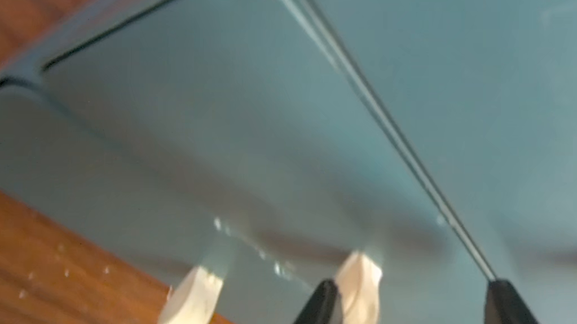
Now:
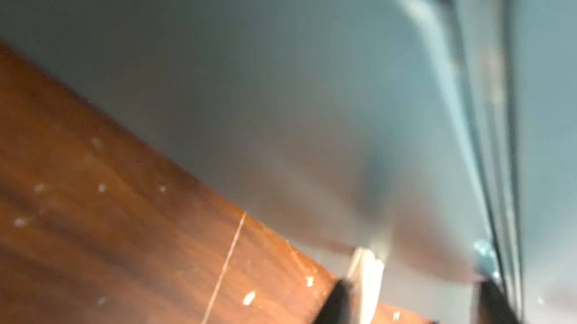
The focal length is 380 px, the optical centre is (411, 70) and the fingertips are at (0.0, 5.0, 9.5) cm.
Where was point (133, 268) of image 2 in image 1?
[91, 319]
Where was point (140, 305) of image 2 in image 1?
out of view
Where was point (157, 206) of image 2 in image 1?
[102, 281]
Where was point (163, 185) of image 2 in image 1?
[106, 268]
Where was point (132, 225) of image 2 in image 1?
[88, 293]
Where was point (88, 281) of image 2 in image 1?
out of view
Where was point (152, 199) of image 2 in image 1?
[99, 277]
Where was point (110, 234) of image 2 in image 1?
[76, 300]
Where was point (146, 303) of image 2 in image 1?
out of view
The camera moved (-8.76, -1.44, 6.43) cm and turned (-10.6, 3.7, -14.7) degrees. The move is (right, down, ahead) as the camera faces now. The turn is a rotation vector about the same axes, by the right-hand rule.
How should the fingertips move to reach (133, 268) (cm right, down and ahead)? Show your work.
In image 1: (91, 319)
Lens distortion: small, but non-square pixels can throw off triangulation
Estimated depth ≈ 8.6 cm
Right of the camera ≈ -6.3 cm
Down from the camera ≈ 4.2 cm
Offset = (right, down, depth) - fingertips = (-6.3, 4.2, 8.6) - (0.0, 5.0, 9.5) = (-6.3, -0.8, -0.9) cm
Between the fingers? no
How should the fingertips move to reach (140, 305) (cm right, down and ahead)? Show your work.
In image 1: out of view, so can't triangulate
Estimated depth ≈ 8.8 cm
Right of the camera ≈ -6.3 cm
Down from the camera ≈ 5.1 cm
Offset = (right, down, depth) - fingertips = (-6.3, 5.1, 8.8) - (0.0, 5.0, 9.5) = (-6.3, 0.1, -0.7) cm
Between the fingers? no
